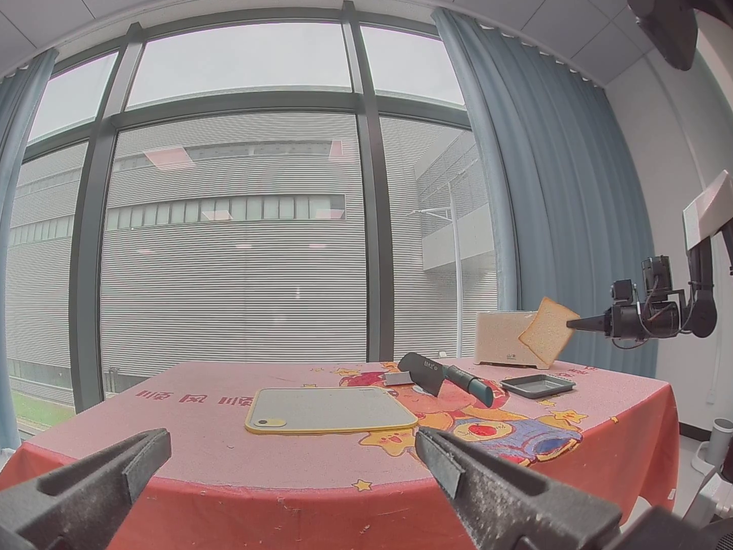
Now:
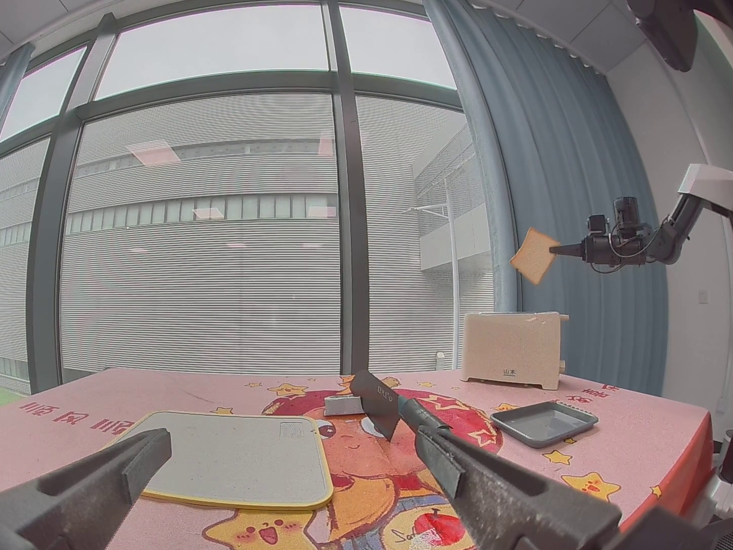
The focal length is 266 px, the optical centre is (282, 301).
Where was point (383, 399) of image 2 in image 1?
[428, 370]
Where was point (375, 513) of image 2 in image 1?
[446, 427]
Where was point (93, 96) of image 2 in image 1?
[126, 105]
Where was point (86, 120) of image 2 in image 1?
[120, 128]
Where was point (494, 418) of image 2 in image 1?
[503, 383]
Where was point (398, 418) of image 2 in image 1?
[442, 381]
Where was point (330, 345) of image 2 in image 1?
[358, 339]
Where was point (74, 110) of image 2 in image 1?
[109, 119]
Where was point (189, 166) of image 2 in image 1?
[227, 178]
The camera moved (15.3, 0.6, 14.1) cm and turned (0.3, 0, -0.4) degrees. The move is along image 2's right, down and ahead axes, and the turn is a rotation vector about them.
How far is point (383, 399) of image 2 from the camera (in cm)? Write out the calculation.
Same point in image 1: (428, 370)
Lens distortion: too large to triangulate
Estimated depth ≈ 33.5 cm
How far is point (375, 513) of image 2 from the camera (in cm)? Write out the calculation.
Same point in image 1: (446, 427)
Lens distortion: too large to triangulate
Estimated depth ≈ 17.9 cm
